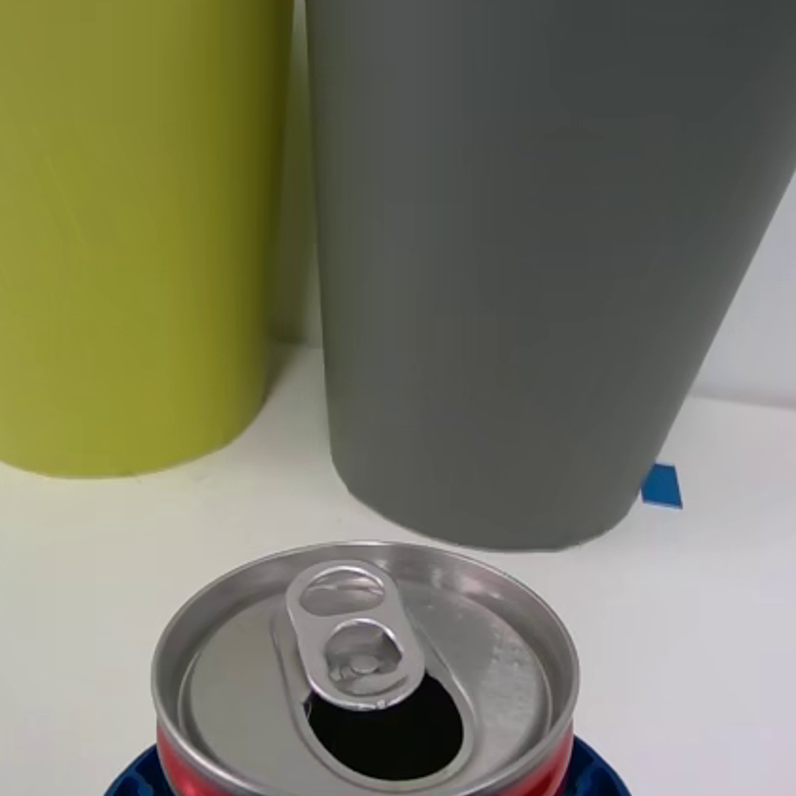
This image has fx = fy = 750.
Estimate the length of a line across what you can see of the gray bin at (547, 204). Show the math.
Real span ≈ 16.2 cm
Opposite edges: (319, 216), (772, 216)
Span in pixels = 772 - 319 = 453 px
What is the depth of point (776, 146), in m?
0.23
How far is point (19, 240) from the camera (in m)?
0.27
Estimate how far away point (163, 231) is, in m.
0.28
